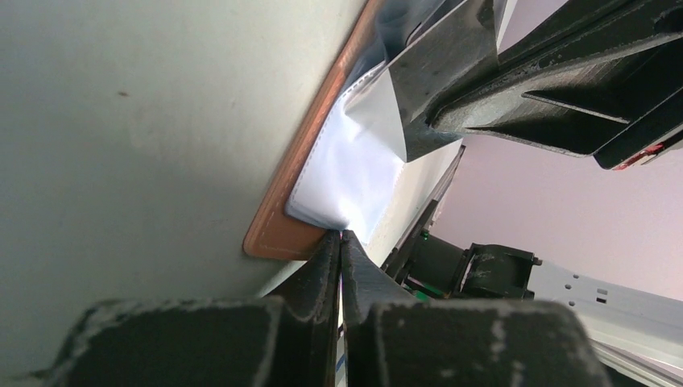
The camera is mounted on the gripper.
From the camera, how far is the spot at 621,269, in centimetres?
About 63.1 cm
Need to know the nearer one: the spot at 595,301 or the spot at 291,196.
The spot at 291,196
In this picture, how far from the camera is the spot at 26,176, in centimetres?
About 4.3 cm
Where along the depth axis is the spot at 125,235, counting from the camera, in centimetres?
About 5.9 cm
